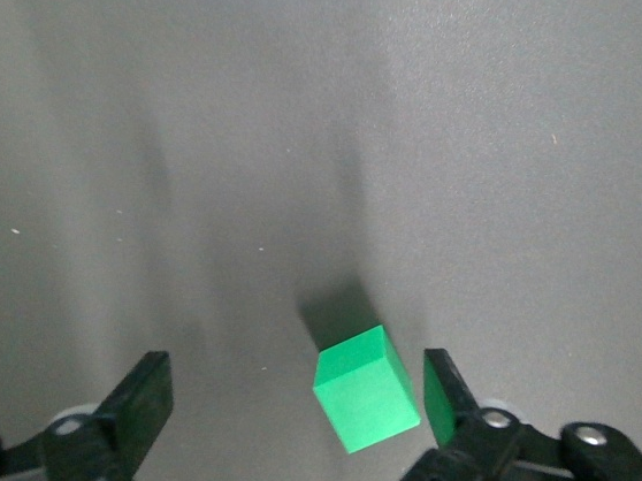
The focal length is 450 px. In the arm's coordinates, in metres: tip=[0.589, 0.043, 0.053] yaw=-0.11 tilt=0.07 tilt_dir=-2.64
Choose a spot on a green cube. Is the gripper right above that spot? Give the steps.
Green cube: pixel (362, 388)
Spot straight below the gripper: (312, 323)
Error right in the image ≈ 0.024 m
Error up in the image ≈ -0.016 m
Image right, in the arm's axes = (cos(yaw), sin(yaw)) = (cos(-0.11), sin(-0.11)) = (0.994, -0.110)
Image up, in the arm's axes = (-sin(yaw), cos(yaw)) = (0.110, 0.994)
Move = error right · image right + error up · image up = 0.024 · (0.994, -0.110) + (-0.016) · (0.110, 0.994) = (0.022, -0.019) m
New position = tip + move = (0.589, 0.043) + (0.022, -0.019) = (0.611, 0.024) m
Length of the move = √(0.022² + (-0.019)²) = 0.029 m
Lined up (within 0.02 m)? 0.029 ≥ 0.02, so no
